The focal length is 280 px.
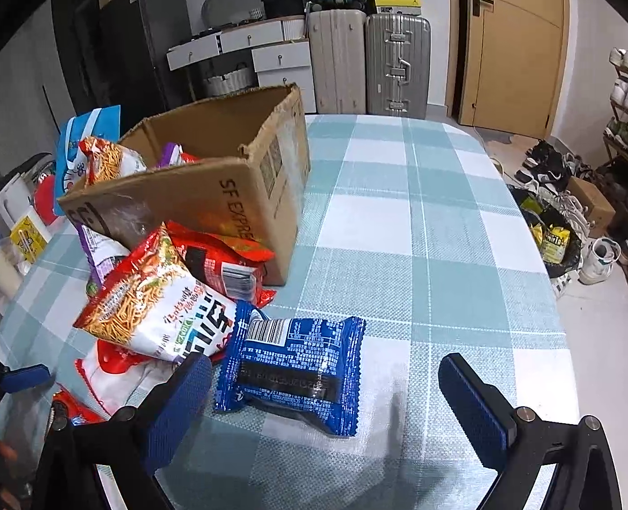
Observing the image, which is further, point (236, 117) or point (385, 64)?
point (385, 64)

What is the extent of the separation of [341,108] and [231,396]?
6.352 feet

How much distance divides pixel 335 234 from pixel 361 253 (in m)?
0.034

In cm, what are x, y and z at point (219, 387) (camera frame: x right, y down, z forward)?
(-5.9, 7.9, 14.8)

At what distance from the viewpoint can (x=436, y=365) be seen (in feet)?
0.534

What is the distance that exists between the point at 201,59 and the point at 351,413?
2255 mm

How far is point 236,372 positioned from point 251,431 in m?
0.043

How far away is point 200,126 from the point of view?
29.2cm

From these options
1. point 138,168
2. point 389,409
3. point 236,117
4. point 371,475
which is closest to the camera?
point 371,475

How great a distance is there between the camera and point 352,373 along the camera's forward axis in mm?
144

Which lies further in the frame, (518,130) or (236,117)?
(518,130)

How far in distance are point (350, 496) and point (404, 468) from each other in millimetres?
36

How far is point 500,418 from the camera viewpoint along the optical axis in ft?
0.183

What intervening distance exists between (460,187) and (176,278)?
31.9cm

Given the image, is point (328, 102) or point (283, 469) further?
point (328, 102)

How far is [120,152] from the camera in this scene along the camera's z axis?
0.687 feet

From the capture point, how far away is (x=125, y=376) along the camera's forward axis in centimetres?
15.9

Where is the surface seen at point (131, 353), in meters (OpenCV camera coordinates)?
(-0.136, 0.069, 0.162)

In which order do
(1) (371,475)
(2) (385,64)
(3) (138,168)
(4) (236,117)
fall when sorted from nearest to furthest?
(1) (371,475) → (3) (138,168) → (4) (236,117) → (2) (385,64)

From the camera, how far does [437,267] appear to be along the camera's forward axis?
0.221m

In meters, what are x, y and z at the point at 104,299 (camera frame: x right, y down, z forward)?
(-0.136, 0.025, 0.139)

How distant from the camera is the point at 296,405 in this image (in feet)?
0.421

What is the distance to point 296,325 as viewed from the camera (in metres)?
0.154
